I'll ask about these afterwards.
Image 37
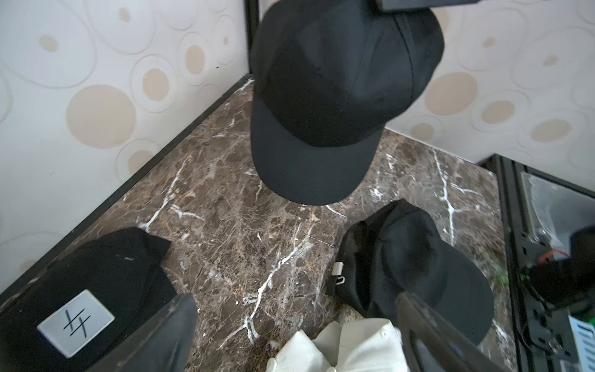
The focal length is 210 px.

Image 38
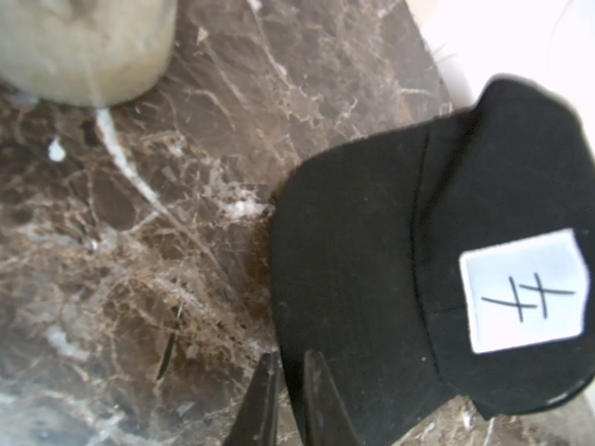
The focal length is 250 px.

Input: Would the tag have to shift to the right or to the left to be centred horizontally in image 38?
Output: left
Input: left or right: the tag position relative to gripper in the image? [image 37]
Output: left
